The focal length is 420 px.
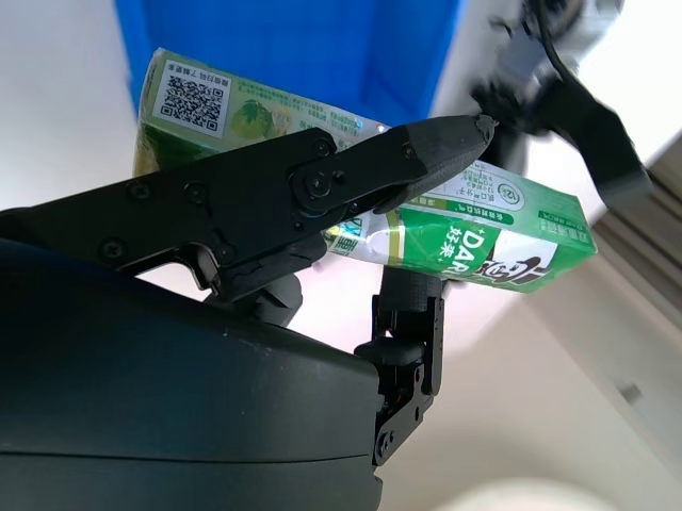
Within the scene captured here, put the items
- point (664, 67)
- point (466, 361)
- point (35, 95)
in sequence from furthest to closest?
point (466, 361) → point (664, 67) → point (35, 95)

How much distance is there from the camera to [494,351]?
3.427 ft

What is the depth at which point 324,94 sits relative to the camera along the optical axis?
33.4 cm

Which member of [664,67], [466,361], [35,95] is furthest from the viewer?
[466,361]

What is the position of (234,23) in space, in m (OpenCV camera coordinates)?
(-0.074, -0.149, 0.266)

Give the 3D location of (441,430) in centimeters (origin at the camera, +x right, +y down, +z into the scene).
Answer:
(17.6, 33.3, 79.9)

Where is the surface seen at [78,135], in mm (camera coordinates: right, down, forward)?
(-164, -73, 251)

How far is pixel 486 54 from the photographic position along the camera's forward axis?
14.72 inches

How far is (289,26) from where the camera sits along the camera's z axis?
0.283 m

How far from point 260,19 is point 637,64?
477 mm

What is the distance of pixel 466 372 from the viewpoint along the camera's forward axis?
0.941m

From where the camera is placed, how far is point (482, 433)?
843mm

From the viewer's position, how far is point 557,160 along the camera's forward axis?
1.826 feet

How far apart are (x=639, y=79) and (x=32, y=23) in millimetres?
629

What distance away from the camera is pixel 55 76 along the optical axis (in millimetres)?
226

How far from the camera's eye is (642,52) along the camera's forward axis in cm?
49.6

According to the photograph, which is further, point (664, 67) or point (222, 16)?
point (664, 67)

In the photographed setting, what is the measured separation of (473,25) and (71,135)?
0.311 m

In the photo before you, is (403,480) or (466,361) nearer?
(403,480)

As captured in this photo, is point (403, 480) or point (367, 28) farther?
point (403, 480)

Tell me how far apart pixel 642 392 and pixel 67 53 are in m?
1.878

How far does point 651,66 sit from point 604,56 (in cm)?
10.7

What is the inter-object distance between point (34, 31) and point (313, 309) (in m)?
0.384
